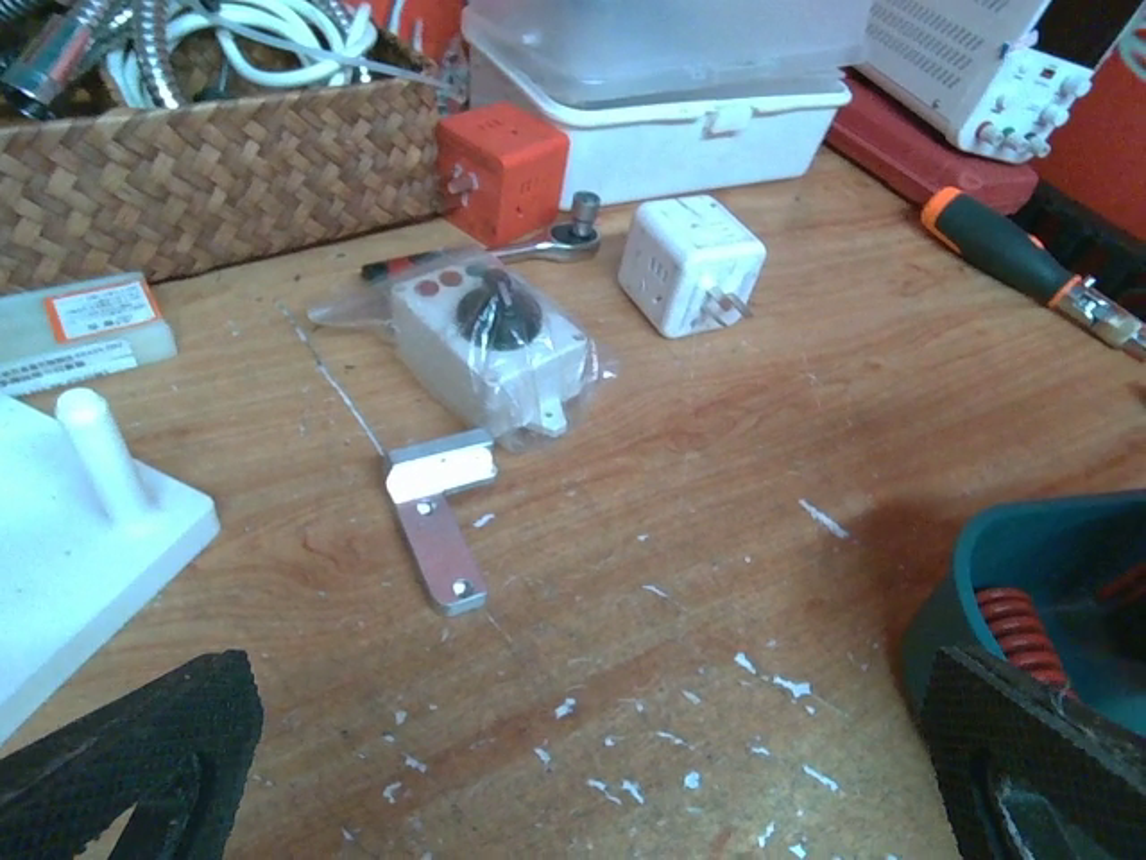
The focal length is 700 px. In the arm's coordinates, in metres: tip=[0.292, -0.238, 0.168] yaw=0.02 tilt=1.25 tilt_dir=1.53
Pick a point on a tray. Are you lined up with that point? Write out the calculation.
Tray: pixel (994, 547)
Where the gripper would land, going straight down: below the image
Error right in the image ~ 0.176 m
Error up in the image ~ 0.117 m
Image right, in the arm's axes = (cos(yaw), sin(yaw)) = (cos(0.02), sin(0.02)) = (1.000, 0.020)
Image up, in the arm's axes = (-sin(yaw), cos(yaw)) = (-0.020, 1.000)
Move = error right * image right + error up * image up = 0.176 * (1.000, 0.020) + 0.117 * (-0.020, 1.000) = (0.174, 0.121) m
Target = tip + move = (0.292, -0.238) + (0.174, 0.121) = (0.466, -0.117) m
Distance to move = sqrt(0.174**2 + 0.121**2) = 0.212 m
Lined up (within 0.02 m)? 0.212 >= 0.02, so no
